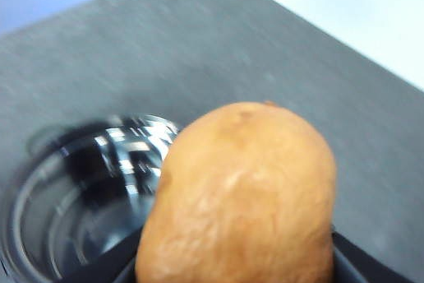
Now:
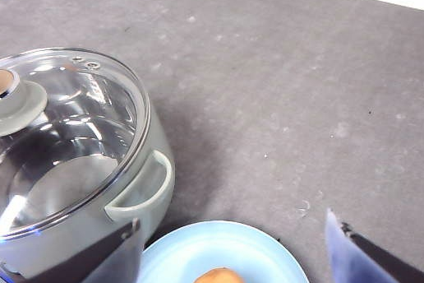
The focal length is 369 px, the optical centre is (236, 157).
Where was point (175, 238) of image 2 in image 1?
out of view
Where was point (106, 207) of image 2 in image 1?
out of view
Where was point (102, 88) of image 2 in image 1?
hidden
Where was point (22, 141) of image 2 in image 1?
[101, 182]
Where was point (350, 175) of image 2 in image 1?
out of view
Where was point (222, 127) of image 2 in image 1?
hidden
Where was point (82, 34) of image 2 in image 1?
[167, 64]
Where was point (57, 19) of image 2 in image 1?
[147, 41]
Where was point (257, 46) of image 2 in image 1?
[325, 127]
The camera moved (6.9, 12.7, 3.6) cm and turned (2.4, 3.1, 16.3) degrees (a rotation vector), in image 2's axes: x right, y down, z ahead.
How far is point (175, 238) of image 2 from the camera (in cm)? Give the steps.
Same point in image 1: out of view, so can't triangulate
Depth by eye: about 40.2 cm
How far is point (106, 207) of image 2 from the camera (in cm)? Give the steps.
Same point in image 1: out of view, so can't triangulate
Depth by eye: about 30.7 cm
